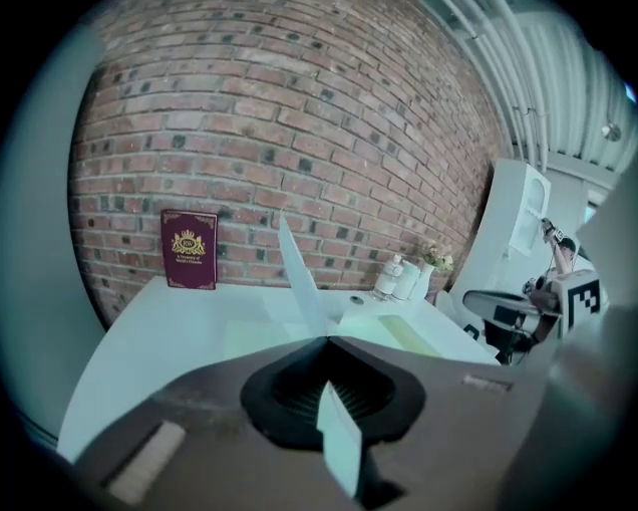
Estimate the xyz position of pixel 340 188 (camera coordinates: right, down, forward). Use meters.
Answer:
(0.068, -0.215, 0.457)

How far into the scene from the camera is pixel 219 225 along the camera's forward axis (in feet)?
1.259

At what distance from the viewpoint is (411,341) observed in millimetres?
361

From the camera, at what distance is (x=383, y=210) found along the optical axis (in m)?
0.541

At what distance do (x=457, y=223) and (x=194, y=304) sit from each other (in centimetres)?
134.9

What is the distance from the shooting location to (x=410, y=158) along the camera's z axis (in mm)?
482

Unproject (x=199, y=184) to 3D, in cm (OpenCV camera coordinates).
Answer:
(-31.9, -19.1, 32.3)

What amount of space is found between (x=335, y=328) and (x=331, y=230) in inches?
12.28

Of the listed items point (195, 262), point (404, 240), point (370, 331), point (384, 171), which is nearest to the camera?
point (195, 262)

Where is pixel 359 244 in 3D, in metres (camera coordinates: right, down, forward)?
(0.156, -0.043, 0.568)

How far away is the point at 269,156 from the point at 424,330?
0.769m

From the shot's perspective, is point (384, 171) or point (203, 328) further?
point (384, 171)

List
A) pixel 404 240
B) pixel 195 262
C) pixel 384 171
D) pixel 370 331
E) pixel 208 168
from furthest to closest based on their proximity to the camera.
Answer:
pixel 404 240 → pixel 384 171 → pixel 370 331 → pixel 195 262 → pixel 208 168

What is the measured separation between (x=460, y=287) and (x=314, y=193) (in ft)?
4.071

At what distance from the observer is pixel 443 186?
0.594m

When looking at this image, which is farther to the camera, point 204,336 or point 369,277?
point 369,277

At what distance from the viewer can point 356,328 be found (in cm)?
41.2

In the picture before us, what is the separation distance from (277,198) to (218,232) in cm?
19.8

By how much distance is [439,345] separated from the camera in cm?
38.7

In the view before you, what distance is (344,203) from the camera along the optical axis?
1.583 feet

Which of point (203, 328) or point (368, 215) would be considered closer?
point (203, 328)

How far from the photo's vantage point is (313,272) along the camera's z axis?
550 millimetres

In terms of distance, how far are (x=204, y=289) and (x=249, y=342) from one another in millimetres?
235
